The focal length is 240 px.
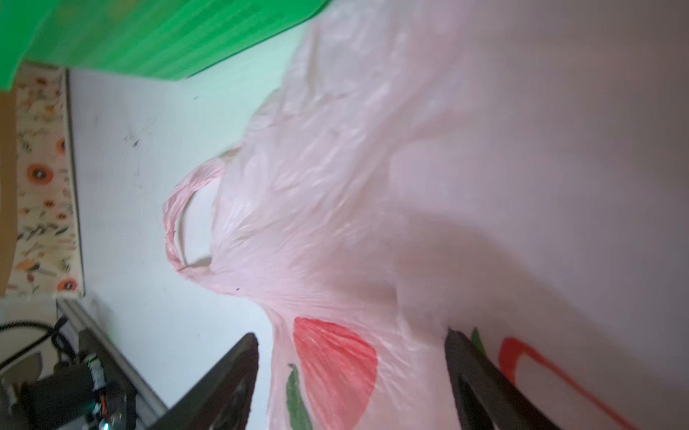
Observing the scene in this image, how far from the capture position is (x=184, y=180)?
20.9cm

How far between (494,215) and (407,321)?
5.8cm

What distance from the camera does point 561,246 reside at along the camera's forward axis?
83 millimetres

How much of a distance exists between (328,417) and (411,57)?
17.4 centimetres

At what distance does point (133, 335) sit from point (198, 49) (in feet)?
1.07

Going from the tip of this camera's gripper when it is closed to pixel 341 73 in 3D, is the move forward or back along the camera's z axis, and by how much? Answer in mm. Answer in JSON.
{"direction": "forward", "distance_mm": 27}

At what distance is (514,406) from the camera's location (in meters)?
0.06

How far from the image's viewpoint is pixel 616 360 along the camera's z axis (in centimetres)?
7.7

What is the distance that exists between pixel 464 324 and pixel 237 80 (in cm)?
19.3

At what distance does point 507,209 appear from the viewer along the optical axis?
0.09 metres

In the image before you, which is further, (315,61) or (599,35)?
(315,61)

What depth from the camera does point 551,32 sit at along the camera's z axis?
7.9 centimetres

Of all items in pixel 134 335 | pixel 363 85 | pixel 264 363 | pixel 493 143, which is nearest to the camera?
pixel 493 143

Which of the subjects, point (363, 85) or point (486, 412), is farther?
point (363, 85)

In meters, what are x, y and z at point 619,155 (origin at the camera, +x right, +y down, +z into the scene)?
(0.081, -0.015, 0.074)

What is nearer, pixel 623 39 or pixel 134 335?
pixel 623 39

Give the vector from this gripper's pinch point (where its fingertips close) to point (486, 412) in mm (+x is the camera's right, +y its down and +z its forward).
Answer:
(39, 4, -26)

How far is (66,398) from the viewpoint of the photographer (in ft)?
0.96

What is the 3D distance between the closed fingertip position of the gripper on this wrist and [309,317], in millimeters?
49

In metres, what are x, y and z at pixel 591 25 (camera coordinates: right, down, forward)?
(0.073, -0.053, 0.074)

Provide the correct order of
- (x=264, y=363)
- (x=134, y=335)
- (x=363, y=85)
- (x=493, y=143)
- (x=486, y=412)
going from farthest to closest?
(x=134, y=335) > (x=264, y=363) > (x=363, y=85) > (x=493, y=143) > (x=486, y=412)

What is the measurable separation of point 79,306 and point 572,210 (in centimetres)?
63.2

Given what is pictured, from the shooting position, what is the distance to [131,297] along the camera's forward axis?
0.29 metres

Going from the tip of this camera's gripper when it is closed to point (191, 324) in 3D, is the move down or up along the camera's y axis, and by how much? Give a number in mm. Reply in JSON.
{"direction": "down", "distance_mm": 49}

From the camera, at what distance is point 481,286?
96mm

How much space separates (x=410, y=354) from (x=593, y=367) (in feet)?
0.21

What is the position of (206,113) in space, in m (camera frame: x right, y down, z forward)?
(-0.116, -0.071, 0.191)
